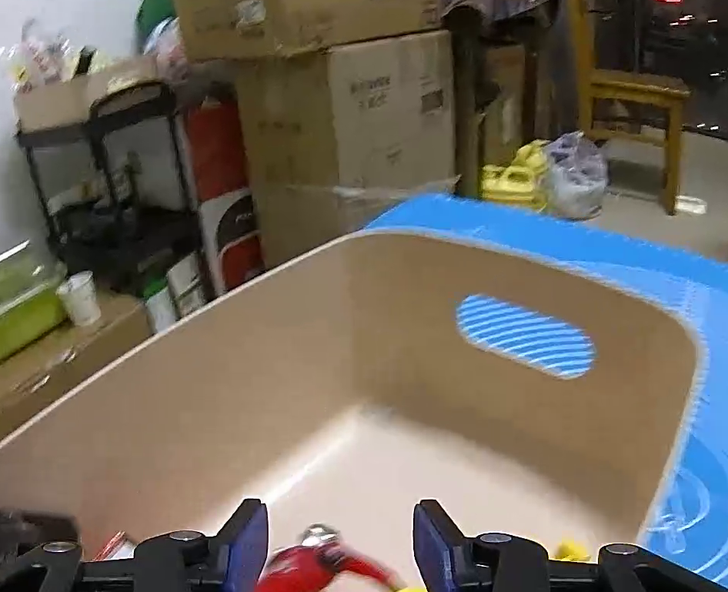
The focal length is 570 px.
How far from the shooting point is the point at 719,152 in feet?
7.71

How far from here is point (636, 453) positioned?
0.826 ft

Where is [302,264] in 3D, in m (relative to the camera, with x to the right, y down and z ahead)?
(-0.031, -0.016, 0.294)

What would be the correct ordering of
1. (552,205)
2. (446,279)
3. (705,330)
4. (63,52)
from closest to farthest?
1. (446,279)
2. (705,330)
3. (63,52)
4. (552,205)

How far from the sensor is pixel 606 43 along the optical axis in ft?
7.76

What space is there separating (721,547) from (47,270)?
3.417 ft

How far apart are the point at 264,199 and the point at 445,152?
0.40m

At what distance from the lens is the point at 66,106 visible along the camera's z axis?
0.87 metres

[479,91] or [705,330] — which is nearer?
[705,330]

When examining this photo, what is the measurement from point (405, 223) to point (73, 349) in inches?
23.97

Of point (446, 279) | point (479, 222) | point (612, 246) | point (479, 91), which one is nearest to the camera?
point (446, 279)

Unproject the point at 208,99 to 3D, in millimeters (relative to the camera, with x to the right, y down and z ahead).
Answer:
(-305, -400, 1080)

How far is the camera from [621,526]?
25.3 centimetres

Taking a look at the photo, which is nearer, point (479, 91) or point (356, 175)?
point (356, 175)

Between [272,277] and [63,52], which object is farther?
[63,52]

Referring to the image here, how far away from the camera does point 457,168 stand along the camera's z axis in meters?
1.32

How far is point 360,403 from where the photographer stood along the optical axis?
0.35 metres

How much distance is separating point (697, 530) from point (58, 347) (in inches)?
37.04

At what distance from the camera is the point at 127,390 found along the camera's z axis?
0.740ft

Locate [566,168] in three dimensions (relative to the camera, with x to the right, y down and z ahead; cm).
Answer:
(61.2, -40.4, 166.1)

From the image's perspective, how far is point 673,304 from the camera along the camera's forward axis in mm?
448

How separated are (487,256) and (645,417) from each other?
4.45 inches

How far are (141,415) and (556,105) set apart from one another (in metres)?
1.93
